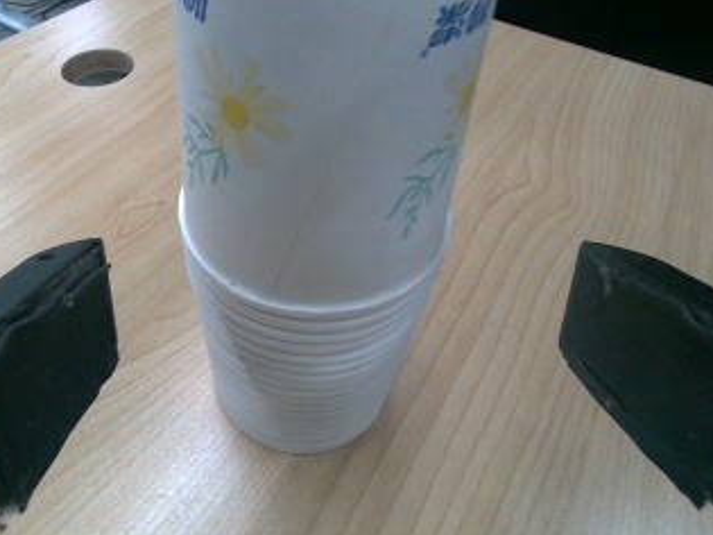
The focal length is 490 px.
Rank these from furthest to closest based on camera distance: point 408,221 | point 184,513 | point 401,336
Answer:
1. point 184,513
2. point 401,336
3. point 408,221

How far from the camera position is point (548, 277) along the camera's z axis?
0.838 feet

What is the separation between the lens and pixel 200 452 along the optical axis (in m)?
0.180

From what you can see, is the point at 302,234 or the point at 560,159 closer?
the point at 302,234

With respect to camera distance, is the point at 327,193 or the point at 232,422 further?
the point at 232,422

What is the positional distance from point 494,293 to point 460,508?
10.2 cm

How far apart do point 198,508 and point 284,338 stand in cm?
9.3

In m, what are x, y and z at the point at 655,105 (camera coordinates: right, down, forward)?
(0.211, -0.115, 0.369)

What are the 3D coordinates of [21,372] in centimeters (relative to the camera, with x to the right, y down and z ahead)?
(-4.7, 1.5, 6.4)

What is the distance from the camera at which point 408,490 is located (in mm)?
182

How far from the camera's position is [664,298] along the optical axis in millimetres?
76

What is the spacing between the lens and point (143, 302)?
217 mm

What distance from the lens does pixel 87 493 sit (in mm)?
166

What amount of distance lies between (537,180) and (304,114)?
0.831 feet

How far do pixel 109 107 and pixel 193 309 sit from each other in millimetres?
171

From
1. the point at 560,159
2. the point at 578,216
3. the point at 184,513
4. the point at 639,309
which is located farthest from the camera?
the point at 560,159

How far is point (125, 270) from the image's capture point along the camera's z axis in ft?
0.744

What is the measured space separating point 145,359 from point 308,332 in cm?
11.7

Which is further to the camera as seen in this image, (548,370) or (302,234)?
(548,370)

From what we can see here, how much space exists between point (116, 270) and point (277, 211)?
168 mm

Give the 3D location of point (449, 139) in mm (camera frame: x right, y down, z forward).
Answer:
(17, -24, 93)

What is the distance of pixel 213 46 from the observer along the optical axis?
0.248 feet

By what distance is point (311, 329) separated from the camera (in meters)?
0.114
